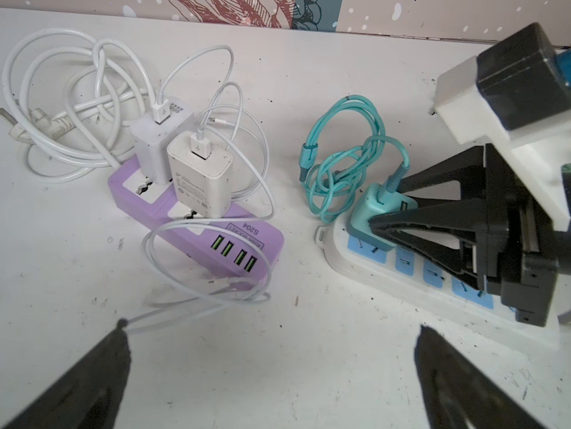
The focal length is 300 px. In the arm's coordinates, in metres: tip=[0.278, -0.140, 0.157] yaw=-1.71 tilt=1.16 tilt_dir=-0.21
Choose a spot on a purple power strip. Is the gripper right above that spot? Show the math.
Purple power strip: at (215, 233)
Going straight down, the gripper lands at: (238, 388)
Error right in the image ~ -0.028 m
Error up in the image ~ 0.095 m
Image right, in the arm's axes = (cos(yaw), sin(yaw)) = (cos(-1.71), sin(-1.71)) = (-0.139, -0.990)
Image up, in the arm's axes = (-sin(yaw), cos(yaw)) = (0.990, -0.139)
Move = error right * image right + error up * image up = -0.028 * (-0.139, -0.990) + 0.095 * (0.990, -0.139) = (0.098, 0.015) m
Target = tip + move = (0.278, -0.140) + (0.098, 0.015) = (0.376, -0.125) m
Distance to move = sqrt(0.098**2 + 0.015**2) = 0.099 m
Lined up (within 0.02 m)? 0.099 >= 0.02, so no
